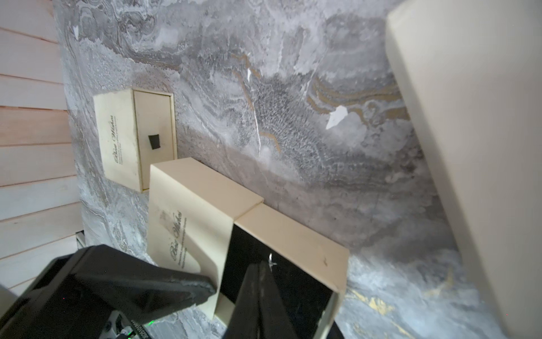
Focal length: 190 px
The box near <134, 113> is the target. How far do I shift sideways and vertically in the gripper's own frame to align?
left 9.9 cm; up 5.7 cm
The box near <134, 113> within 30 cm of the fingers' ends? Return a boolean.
true
